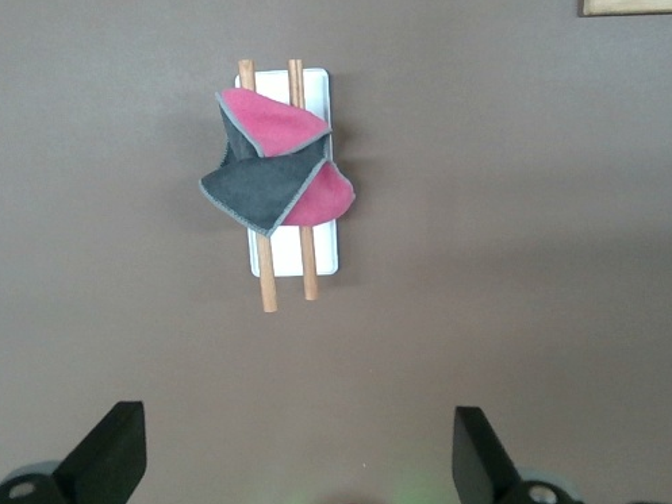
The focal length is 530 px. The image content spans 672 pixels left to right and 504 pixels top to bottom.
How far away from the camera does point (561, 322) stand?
65.2cm

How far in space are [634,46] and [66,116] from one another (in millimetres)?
655

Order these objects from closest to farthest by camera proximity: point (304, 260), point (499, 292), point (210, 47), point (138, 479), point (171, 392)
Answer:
point (138, 479)
point (304, 260)
point (210, 47)
point (499, 292)
point (171, 392)

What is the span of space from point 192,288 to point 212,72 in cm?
26.2

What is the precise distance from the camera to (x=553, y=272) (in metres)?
0.637

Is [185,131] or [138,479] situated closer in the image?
[138,479]

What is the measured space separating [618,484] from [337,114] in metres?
0.609

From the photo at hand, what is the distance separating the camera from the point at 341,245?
2.091ft

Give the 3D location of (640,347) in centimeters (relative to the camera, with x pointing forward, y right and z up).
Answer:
(65.7, 38.1, -12.0)

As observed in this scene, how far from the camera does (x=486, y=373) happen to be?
0.671m

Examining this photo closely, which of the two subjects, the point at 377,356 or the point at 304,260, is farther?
the point at 377,356

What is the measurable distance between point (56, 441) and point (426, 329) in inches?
20.63

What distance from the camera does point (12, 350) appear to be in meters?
0.684

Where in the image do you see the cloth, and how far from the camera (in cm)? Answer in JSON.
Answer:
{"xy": [276, 161], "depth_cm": 47.7}

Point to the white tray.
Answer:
(322, 254)

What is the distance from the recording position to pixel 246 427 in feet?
2.297

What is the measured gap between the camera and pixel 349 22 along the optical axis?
0.577 meters

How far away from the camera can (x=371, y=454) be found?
2.309 ft

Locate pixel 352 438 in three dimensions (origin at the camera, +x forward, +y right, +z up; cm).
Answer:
(69.9, 2.1, -24.6)
